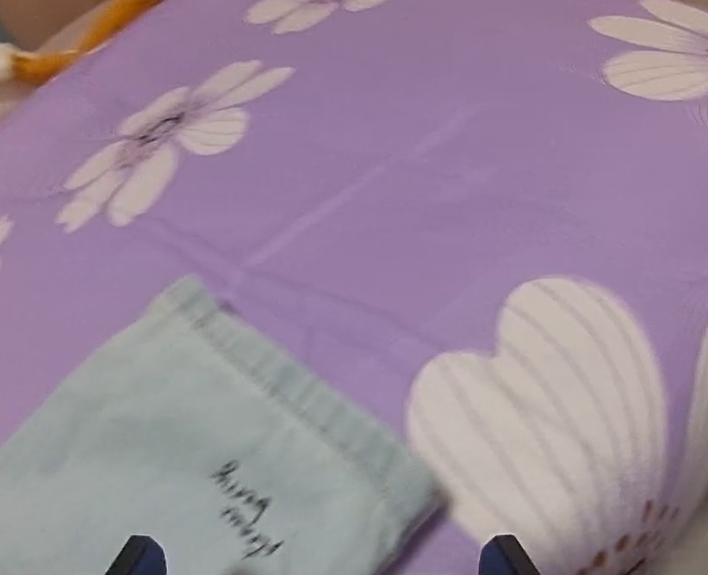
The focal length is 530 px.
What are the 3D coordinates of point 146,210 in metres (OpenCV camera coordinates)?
(-0.131, -0.054, 0.324)

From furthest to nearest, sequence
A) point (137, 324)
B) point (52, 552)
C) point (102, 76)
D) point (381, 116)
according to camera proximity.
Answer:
point (102, 76) > point (381, 116) > point (137, 324) > point (52, 552)

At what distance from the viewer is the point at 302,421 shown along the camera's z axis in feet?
0.54

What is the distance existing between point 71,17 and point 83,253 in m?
1.25

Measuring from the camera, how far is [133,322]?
23.6 cm

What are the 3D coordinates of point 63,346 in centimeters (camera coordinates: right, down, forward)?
(-15.5, 2.5, 25.3)

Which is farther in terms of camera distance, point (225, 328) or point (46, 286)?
point (46, 286)

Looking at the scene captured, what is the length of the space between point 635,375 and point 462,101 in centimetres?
18.4

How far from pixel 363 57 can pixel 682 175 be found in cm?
25.5

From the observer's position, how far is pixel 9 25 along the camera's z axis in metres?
1.07

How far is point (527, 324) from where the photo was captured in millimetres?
164

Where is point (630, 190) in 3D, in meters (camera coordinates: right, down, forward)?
(0.109, -0.044, 0.191)

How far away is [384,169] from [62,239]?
258mm

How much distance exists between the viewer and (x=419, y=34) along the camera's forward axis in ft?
1.24

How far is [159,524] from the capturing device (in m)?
0.15

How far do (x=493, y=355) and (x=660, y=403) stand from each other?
0.06 m

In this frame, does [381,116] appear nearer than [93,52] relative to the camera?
Yes

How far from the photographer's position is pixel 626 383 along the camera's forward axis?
0.474 ft

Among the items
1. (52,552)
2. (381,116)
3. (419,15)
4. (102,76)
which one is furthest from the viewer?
(102,76)

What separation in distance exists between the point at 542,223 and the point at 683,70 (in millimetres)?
163

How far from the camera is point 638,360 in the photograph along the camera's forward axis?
0.485 feet

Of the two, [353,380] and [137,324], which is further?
[137,324]

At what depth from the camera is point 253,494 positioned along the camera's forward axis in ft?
0.49
